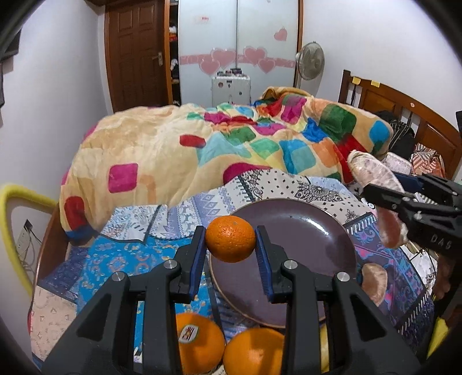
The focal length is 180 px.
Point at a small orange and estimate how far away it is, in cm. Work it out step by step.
Pixel: (230, 237)
Edges: (205, 239), (255, 239)
Span in pixels = 255 − 205 = 50 px
Real span ≈ 3.0 cm
Distance = focal length × real span ÷ span in pixels = 180 × 3.0 ÷ 50 = 10.8 cm
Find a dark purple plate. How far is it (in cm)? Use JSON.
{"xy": [311, 237], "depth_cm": 22.9}
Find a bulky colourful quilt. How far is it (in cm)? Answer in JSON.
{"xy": [141, 155], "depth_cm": 44.6}
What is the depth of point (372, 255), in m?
0.20
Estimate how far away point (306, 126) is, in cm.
68.1
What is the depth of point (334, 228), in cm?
22.7
